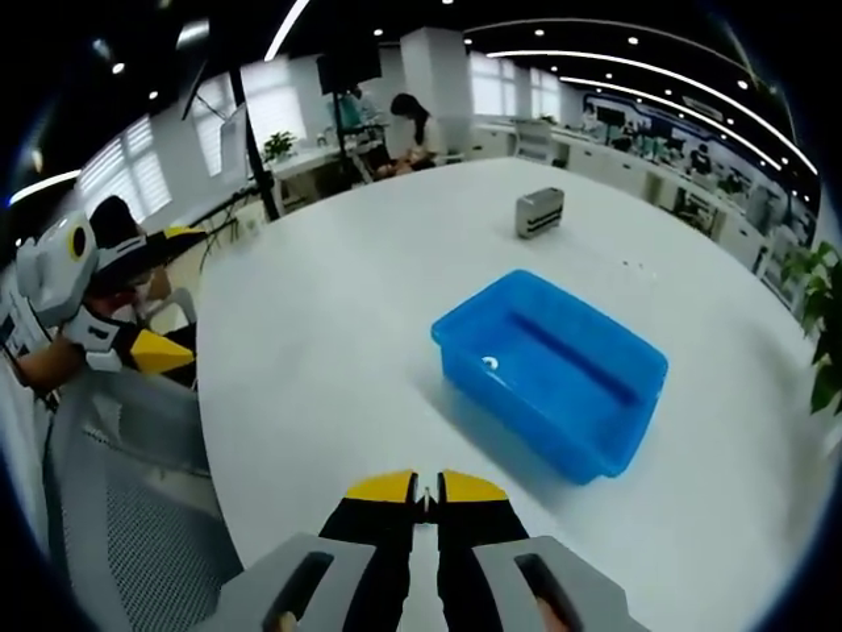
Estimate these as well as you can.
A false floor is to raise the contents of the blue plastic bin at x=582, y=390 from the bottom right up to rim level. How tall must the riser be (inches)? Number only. 2.1
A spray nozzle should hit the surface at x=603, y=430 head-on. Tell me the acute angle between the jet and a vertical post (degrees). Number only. 2
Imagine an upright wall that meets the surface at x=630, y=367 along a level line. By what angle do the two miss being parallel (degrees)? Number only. 6
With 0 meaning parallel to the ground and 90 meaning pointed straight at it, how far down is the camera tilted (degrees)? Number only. 42
